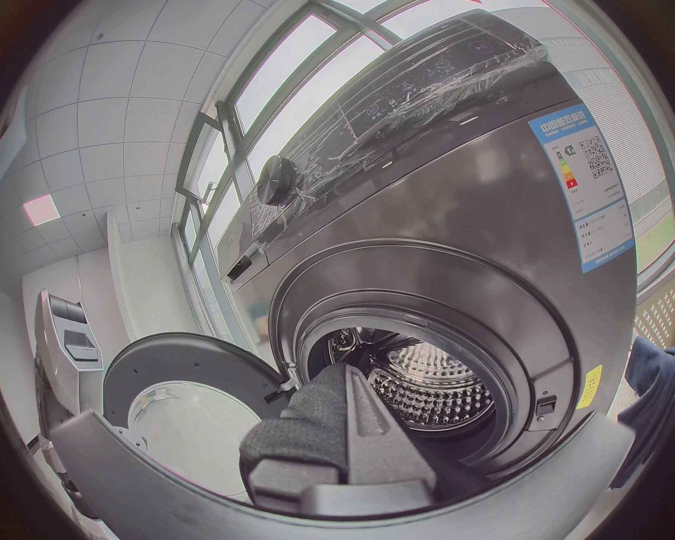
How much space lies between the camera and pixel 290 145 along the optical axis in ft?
0.605

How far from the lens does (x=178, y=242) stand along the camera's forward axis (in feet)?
9.919

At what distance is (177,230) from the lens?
120.05 inches

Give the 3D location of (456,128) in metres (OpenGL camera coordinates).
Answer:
(0.082, 0.098, -0.092)

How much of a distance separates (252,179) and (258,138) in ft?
1.247

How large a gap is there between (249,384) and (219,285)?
8.467 ft

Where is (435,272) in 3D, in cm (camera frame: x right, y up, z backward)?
(7.9, -0.3, -13.7)

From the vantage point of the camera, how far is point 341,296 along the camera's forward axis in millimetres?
205

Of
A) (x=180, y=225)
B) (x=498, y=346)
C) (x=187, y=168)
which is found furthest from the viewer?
(x=180, y=225)

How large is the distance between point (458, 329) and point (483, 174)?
125 millimetres

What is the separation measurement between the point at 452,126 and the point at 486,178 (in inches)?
1.71

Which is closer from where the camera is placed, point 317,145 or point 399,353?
point 317,145

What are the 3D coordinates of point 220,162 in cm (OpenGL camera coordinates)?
(-134.6, 122.4, -167.7)

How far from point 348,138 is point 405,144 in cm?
4.9

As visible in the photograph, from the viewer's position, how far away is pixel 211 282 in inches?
93.78

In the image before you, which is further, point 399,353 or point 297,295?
point 399,353

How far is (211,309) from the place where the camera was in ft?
9.796

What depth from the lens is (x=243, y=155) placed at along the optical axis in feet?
4.759

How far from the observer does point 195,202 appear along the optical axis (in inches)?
92.53

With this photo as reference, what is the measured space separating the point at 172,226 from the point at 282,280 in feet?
14.658

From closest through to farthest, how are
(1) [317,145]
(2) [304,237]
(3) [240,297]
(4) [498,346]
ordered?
(4) [498,346] → (1) [317,145] → (2) [304,237] → (3) [240,297]

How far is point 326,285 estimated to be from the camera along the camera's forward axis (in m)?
0.211

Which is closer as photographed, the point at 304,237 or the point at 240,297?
the point at 304,237
